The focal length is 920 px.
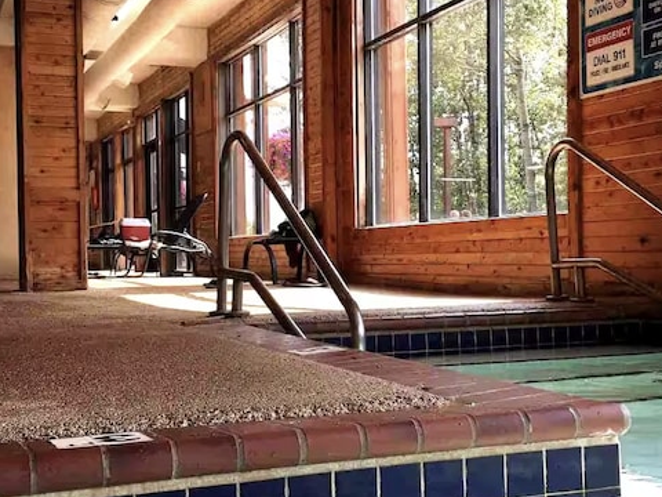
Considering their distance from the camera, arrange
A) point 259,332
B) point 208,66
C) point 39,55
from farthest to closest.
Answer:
point 208,66, point 39,55, point 259,332

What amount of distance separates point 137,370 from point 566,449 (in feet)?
4.11

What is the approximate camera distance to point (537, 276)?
638 centimetres

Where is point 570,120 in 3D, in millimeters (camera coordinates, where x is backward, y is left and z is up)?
(-6020, -1568, 836)

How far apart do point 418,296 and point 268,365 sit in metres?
4.25

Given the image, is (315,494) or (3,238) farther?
(3,238)

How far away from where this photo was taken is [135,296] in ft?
21.7

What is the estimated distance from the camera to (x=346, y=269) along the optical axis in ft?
30.8

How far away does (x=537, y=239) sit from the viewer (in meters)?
6.35

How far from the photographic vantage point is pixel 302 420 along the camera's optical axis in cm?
183

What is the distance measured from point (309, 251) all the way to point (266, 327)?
0.90 metres

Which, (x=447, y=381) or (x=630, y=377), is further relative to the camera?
(x=630, y=377)

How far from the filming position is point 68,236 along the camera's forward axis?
305 inches

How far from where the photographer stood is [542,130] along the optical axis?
21.4ft

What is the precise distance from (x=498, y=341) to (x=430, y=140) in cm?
349

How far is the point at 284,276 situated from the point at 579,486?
8.89 m

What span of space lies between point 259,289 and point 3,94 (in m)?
7.90

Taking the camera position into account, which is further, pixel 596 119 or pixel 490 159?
pixel 490 159

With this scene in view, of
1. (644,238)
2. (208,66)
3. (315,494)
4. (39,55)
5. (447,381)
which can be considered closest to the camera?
(315,494)

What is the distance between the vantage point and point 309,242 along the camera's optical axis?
134 inches

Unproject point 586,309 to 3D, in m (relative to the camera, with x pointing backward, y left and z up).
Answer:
(-5.02, -1.40, -0.34)

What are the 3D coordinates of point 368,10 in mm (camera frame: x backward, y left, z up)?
(-9100, -374, 2345)

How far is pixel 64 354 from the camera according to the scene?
3.03 meters
